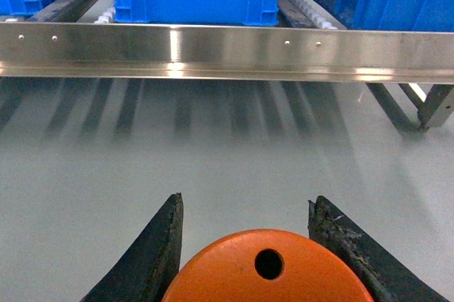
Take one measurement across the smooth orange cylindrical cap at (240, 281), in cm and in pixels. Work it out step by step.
True size ≈ 3.8 cm
Edge pixels: (172, 281), (360, 281)
Size in pixels = 360 − 172 = 188 px
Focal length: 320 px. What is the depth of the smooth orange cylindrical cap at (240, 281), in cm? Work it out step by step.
Depth = focal length × true size / size in pixels = 320 × 3.8 / 188 = 6.5 cm
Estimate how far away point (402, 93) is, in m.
1.171
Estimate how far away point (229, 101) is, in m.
1.103
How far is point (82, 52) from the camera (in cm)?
57.4
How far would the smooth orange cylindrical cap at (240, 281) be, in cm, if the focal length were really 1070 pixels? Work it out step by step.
Depth = focal length × true size / size in pixels = 1070 × 3.8 / 188 = 21.6 cm
